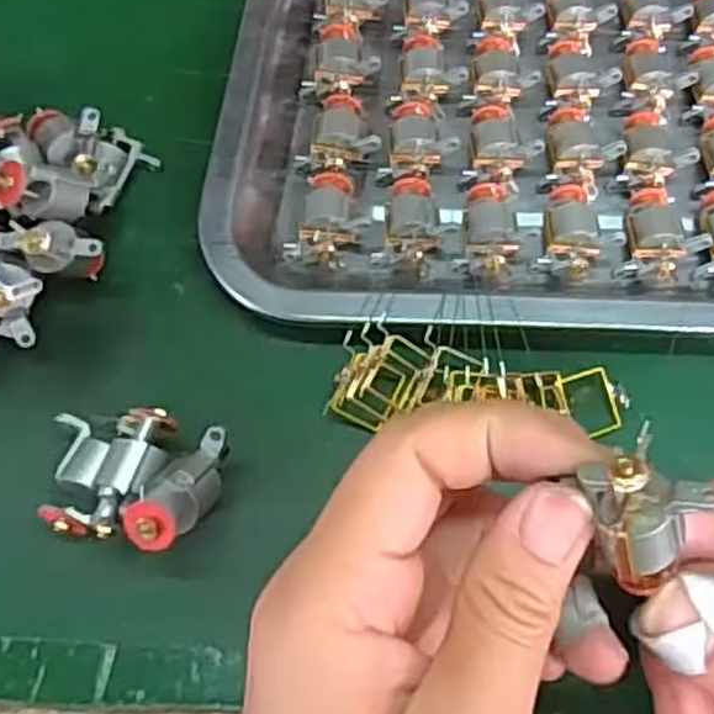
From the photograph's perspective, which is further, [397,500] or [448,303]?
[448,303]

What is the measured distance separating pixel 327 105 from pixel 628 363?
14.7 cm

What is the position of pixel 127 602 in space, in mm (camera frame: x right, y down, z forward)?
(-60, 65, 261)

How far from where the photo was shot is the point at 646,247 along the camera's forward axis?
27.3cm

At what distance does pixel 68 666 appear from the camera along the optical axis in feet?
0.844

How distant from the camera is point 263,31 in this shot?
32.5 cm

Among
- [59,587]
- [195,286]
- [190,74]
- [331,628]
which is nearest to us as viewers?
[331,628]

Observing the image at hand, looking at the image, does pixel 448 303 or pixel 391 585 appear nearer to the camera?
pixel 391 585

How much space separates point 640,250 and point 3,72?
0.256m

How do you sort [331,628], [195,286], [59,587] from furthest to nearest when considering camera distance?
[195,286] → [59,587] → [331,628]

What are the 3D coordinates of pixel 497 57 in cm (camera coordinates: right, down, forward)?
(5.5, -11.7, 31.1)

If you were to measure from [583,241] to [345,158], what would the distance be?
0.301 ft

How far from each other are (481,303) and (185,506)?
103 millimetres

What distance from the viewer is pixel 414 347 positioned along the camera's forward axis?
0.877 ft

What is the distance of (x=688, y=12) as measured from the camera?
30.5cm

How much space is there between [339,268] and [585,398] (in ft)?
0.311

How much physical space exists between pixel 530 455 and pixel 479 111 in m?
0.175

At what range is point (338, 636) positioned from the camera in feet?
0.537

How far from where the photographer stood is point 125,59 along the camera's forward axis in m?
0.350

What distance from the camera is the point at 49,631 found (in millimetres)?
262

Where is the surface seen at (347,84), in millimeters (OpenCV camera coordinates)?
(-3, -104, 314)

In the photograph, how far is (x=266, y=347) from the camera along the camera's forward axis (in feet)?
0.943
